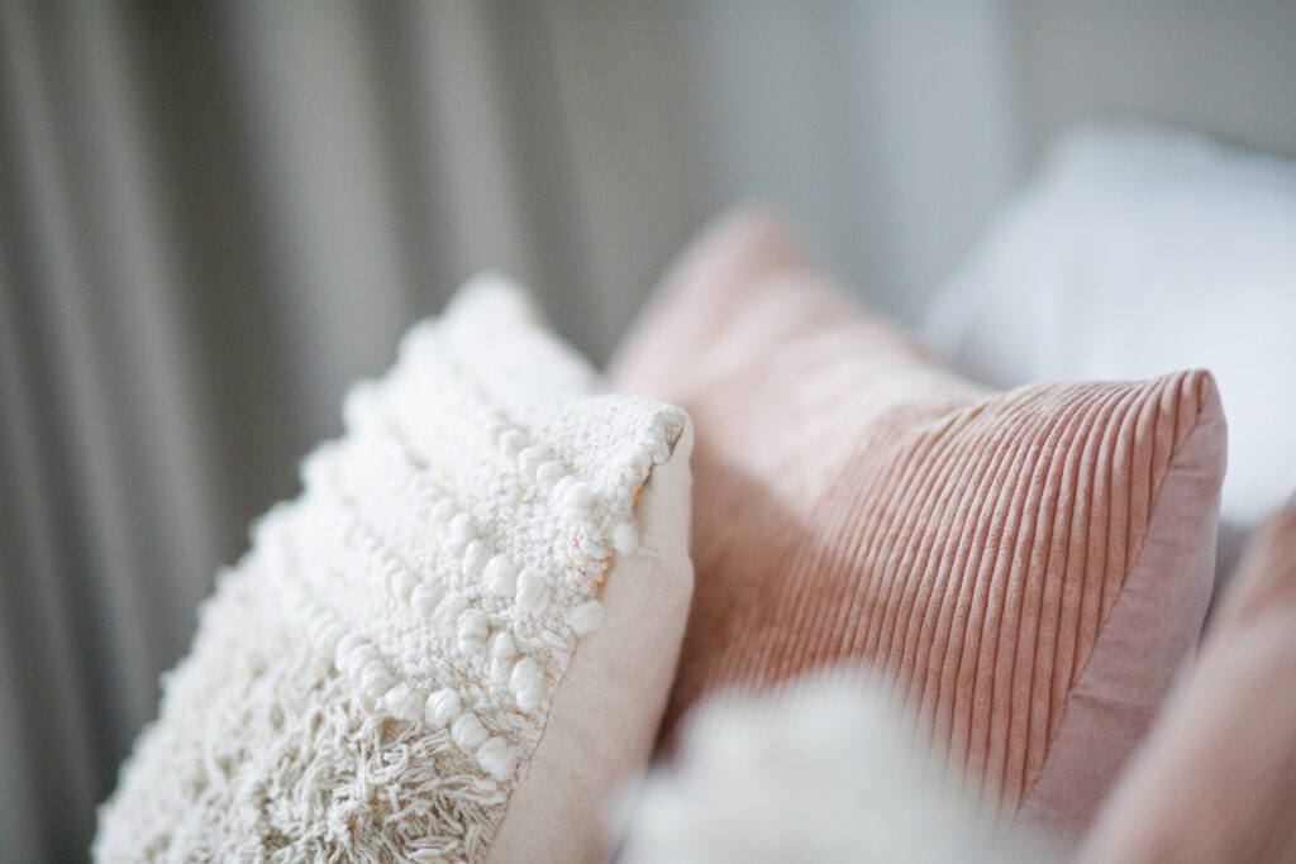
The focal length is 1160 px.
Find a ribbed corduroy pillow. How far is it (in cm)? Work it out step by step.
Location: (932, 524)
Edges: (637, 332), (1166, 679)
Size in the image = sqrt((1166 - 637)^2 + (679 - 332)^2) = 633 px
Real size ≈ 36.0 cm
Depth = focal length * real size / size in the image = 1160 * 36.0 / 633 = 66.0 cm
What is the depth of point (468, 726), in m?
0.628
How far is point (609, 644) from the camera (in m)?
0.651
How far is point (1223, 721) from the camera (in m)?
0.489
